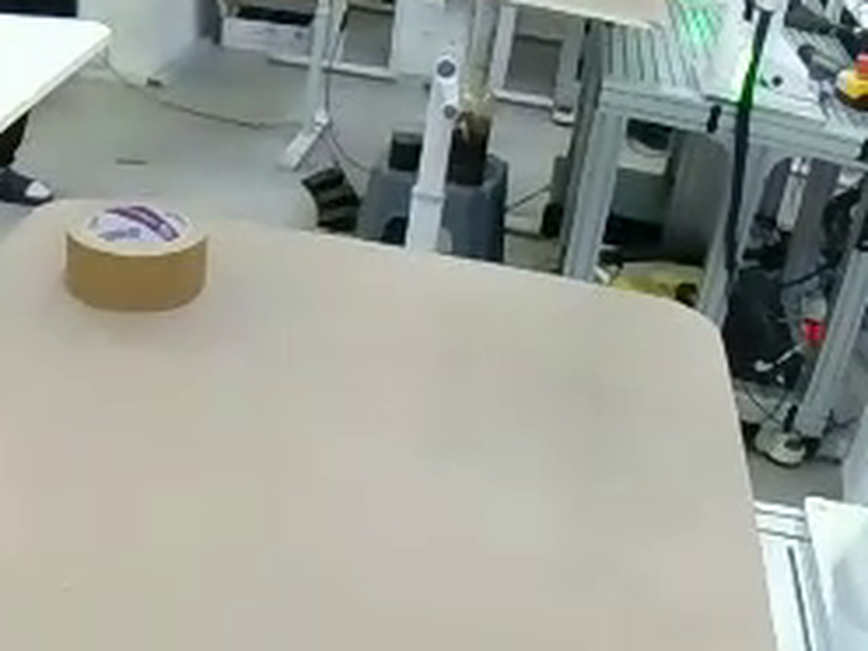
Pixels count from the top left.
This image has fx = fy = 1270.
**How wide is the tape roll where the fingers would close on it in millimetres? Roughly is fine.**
108

